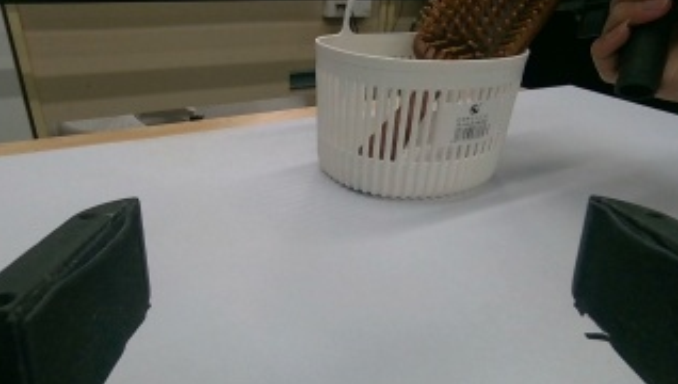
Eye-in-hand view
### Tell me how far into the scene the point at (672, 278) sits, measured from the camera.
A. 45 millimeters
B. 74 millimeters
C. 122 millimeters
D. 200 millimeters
B

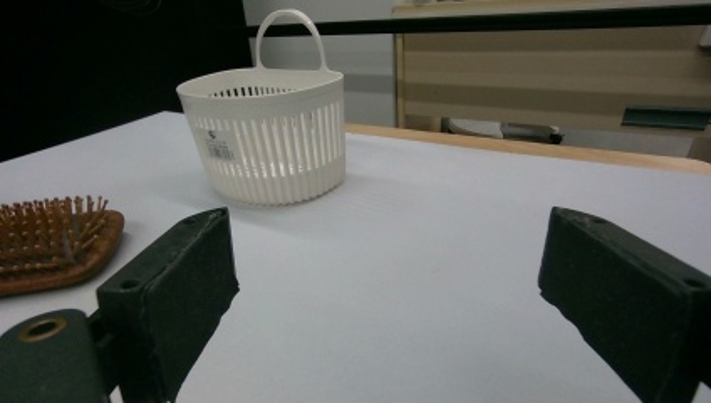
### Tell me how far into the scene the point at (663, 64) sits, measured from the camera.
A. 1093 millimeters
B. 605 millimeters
A

